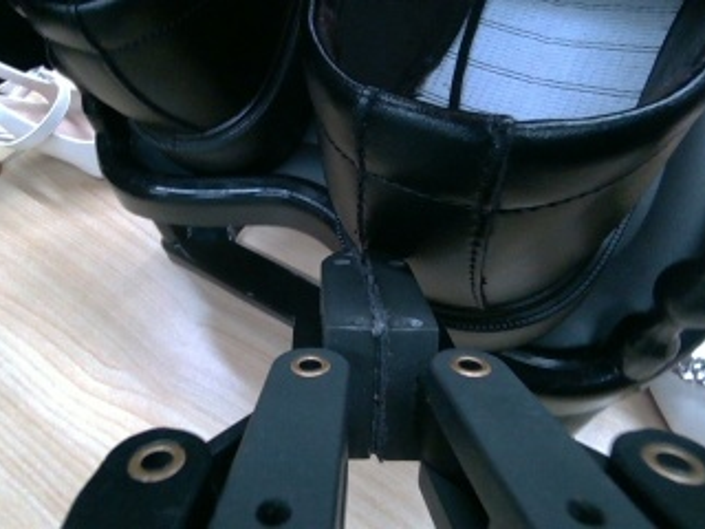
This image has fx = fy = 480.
How much farther away does the surface at x=203, y=340 sit than the surface at x=695, y=150? Answer: Approximately 13.8 cm.
Camera distance of the surface at x=382, y=195? Answer: Approximately 9.4 cm.
Determine whether the surface at x=7, y=347 is positioned at a distance of less than 38 cm from the camera. Answer: Yes.
The surface at x=595, y=362 — depth? Answer: Approximately 15.2 cm.
Quick one: depth of the surface at x=45, y=111? Answer: Approximately 36.7 cm.
Distance, the surface at x=45, y=111 to the surface at x=635, y=232? Answer: Approximately 41.2 cm.
What depth would a depth sensor at the camera report for the surface at x=635, y=232? Answer: Approximately 15.2 cm.
